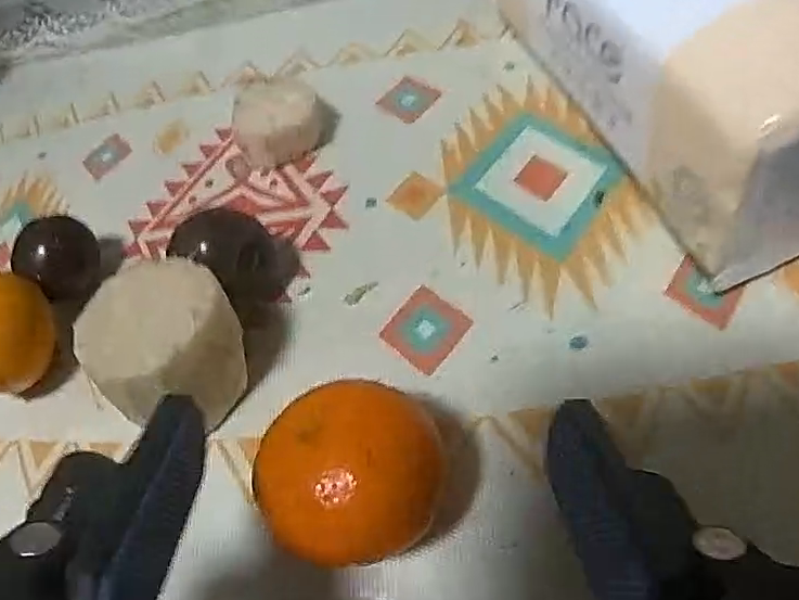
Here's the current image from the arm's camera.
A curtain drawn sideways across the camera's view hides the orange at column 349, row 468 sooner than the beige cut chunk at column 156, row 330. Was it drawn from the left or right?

right

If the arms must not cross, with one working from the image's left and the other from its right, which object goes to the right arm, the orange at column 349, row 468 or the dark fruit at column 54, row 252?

the orange

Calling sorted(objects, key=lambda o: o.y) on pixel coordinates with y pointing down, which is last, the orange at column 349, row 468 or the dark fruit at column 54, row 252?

the orange

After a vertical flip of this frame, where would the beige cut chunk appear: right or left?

left

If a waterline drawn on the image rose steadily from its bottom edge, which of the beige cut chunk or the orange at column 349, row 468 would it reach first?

the orange

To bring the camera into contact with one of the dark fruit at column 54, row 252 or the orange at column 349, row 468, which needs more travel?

the dark fruit

